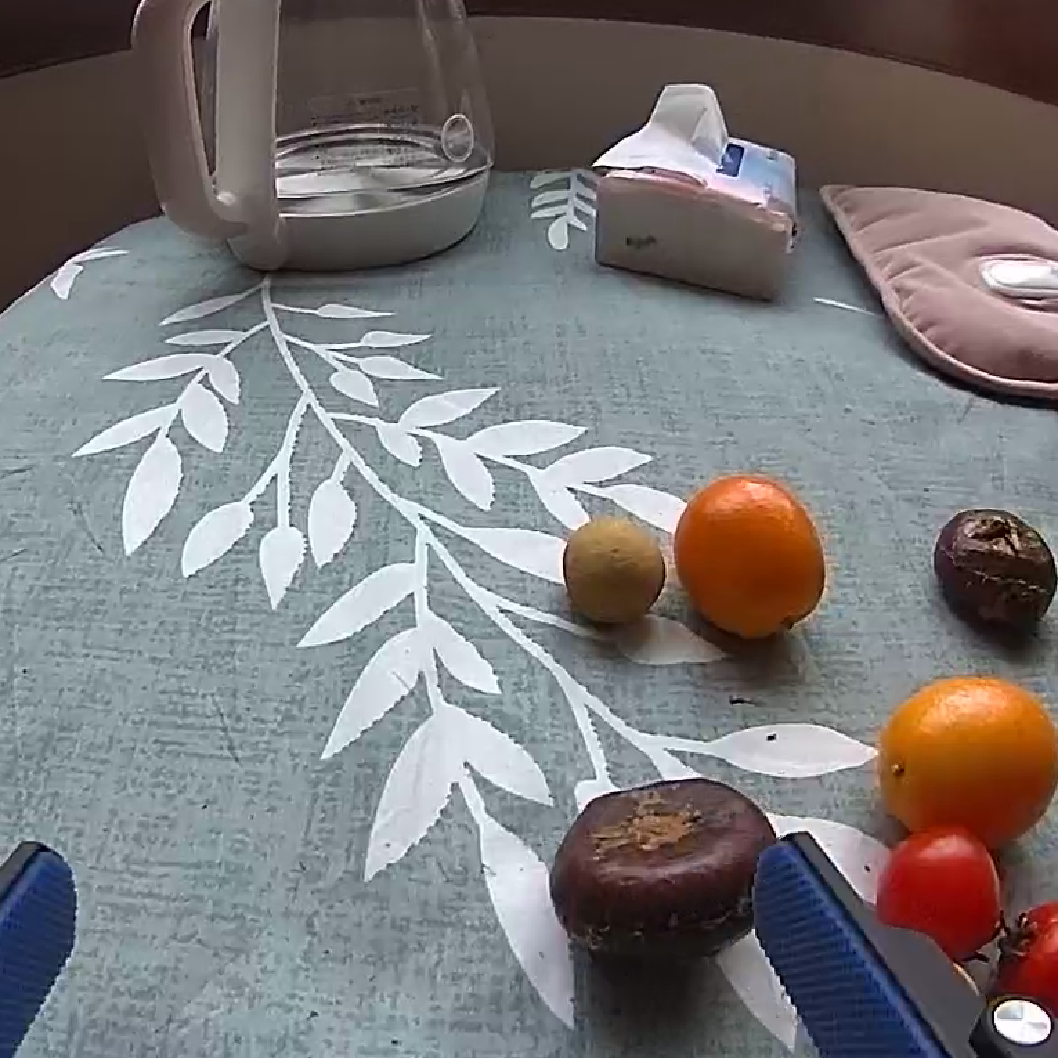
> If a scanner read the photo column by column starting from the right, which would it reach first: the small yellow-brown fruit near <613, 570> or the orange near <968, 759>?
the orange
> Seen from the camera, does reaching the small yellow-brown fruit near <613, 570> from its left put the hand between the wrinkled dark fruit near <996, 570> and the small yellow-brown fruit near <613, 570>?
no
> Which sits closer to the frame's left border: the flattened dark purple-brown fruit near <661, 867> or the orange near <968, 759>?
the flattened dark purple-brown fruit
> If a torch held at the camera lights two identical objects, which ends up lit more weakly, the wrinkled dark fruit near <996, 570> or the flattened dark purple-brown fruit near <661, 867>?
the wrinkled dark fruit
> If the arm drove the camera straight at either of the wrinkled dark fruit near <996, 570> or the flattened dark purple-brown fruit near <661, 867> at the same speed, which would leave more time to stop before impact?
the wrinkled dark fruit
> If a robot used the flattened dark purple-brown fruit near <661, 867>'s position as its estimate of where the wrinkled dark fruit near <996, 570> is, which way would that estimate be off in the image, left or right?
left
